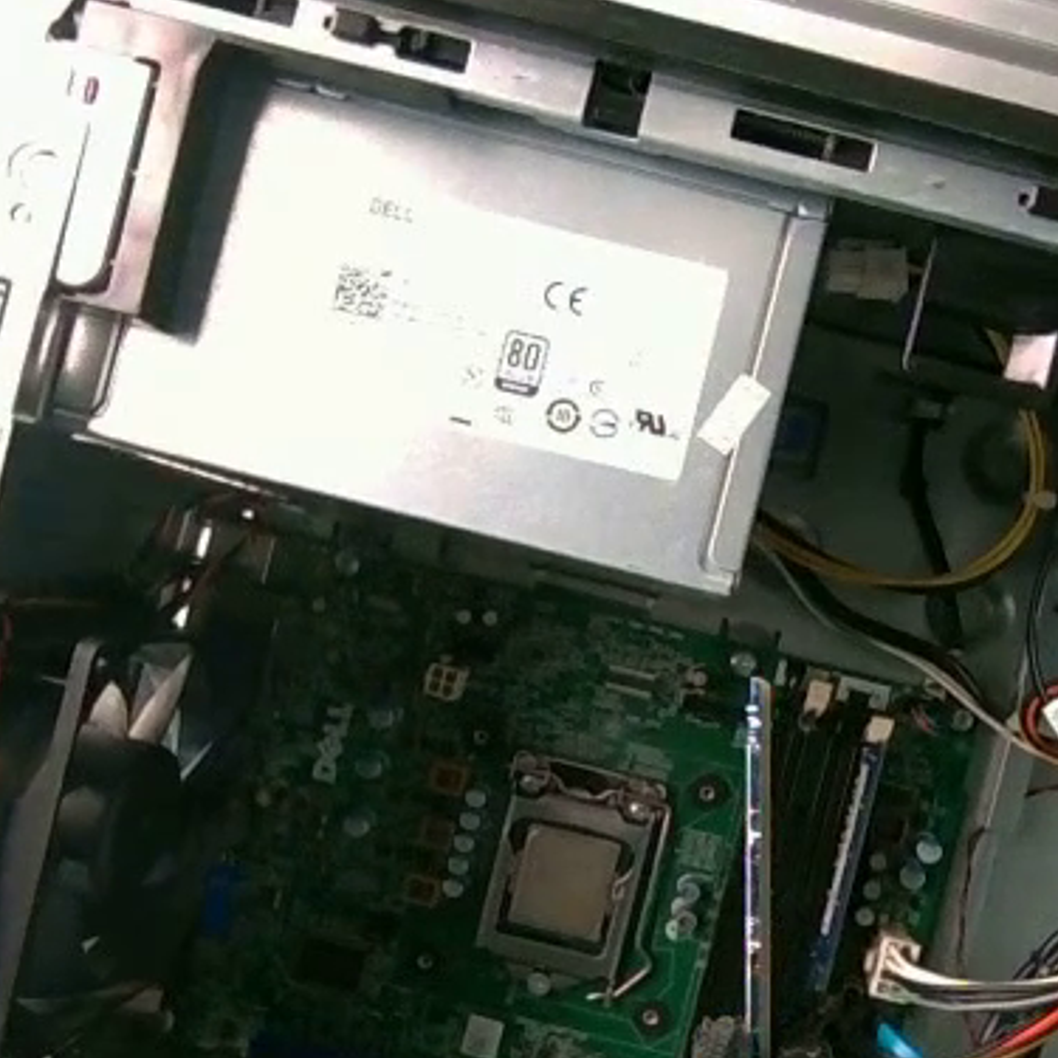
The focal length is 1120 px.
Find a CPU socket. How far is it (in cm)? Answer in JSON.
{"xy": [588, 828], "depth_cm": 35.6}
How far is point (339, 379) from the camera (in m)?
0.218
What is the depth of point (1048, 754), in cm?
34.0
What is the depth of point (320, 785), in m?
0.359
